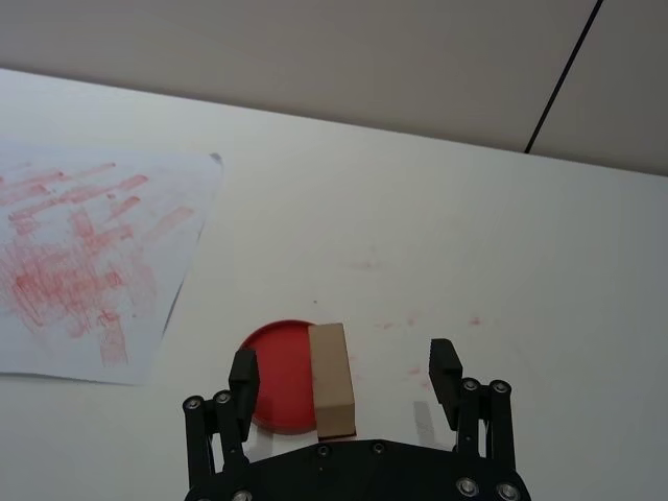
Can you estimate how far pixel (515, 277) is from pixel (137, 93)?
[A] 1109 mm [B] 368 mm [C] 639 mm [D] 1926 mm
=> [B]
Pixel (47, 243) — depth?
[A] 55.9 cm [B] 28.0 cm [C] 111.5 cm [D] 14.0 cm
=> [B]
